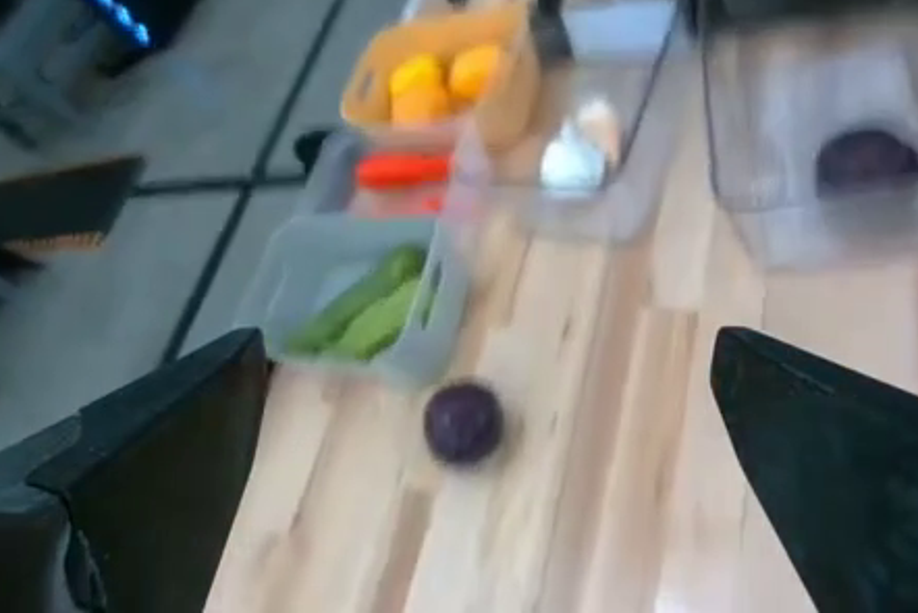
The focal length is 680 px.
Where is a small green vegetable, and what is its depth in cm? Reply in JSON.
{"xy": [395, 271], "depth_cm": 62.2}
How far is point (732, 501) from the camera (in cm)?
43.1
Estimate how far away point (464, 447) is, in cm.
49.5
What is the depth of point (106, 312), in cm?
246.7
